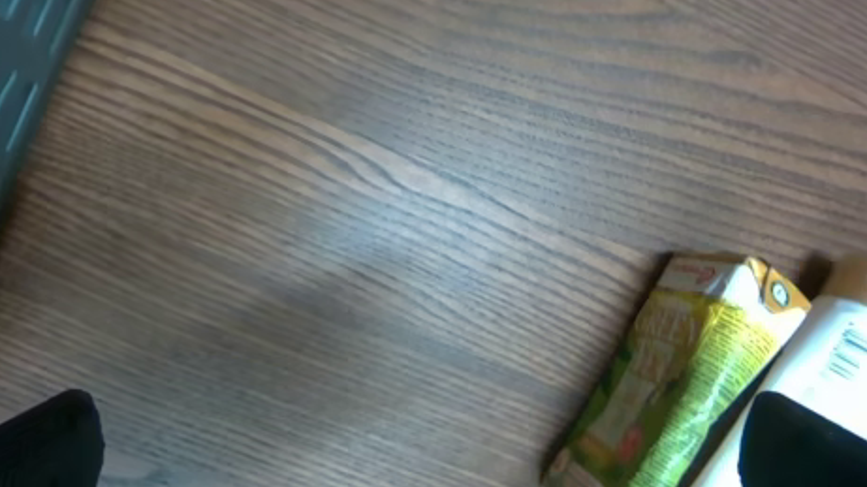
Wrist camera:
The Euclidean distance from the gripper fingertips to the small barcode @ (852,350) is 26.4 centimeters.
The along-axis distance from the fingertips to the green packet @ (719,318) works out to 12.8 centimeters.
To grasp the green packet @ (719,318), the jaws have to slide right.
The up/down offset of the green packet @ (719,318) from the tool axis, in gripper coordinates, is 7.4 centimeters down.
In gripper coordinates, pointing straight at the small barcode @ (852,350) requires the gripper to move down.
